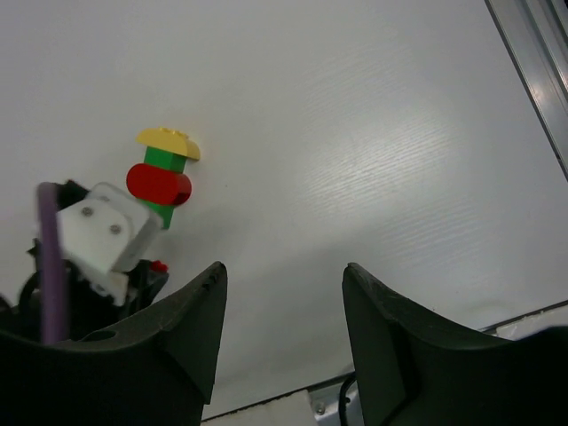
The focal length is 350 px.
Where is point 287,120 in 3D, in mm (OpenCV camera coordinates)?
(0, -99, 365)

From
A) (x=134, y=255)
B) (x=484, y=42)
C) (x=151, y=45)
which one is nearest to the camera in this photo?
(x=134, y=255)

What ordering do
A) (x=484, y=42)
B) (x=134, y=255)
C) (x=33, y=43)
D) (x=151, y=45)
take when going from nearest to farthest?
(x=134, y=255)
(x=484, y=42)
(x=151, y=45)
(x=33, y=43)

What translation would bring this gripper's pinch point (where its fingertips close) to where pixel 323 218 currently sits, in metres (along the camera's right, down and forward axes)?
(0.038, -0.020, 0.213)

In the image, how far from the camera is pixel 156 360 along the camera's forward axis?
0.07 metres

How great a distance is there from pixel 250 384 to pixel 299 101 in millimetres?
311

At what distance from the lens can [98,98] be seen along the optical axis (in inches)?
15.89

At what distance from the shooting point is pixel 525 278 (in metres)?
0.33

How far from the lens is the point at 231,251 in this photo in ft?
1.25

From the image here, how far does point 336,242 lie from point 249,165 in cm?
12.3

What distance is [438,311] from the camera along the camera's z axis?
0.35 meters

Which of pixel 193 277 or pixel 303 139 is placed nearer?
pixel 303 139

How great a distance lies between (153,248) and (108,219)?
21.7 cm

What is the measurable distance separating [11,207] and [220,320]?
44.6cm

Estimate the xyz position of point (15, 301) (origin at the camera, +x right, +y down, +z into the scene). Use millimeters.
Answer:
(-344, 109, 435)

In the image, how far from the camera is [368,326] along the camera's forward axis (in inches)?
3.87

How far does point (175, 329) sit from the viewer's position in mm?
78

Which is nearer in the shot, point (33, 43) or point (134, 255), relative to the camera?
point (134, 255)

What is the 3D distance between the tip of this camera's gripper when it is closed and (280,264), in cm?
22.5

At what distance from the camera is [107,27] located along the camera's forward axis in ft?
1.31

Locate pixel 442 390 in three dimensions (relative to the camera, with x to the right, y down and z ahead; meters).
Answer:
(0.024, 0.027, 0.054)

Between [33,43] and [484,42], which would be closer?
[484,42]

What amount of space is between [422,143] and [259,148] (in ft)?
0.54

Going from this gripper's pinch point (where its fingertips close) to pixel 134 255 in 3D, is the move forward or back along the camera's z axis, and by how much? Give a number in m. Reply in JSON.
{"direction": "forward", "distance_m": 0.060}

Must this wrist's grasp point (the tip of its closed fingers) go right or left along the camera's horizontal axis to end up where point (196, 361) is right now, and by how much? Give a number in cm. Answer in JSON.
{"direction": "left", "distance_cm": 2.3}

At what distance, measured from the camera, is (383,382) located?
0.275ft

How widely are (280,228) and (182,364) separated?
0.29 meters
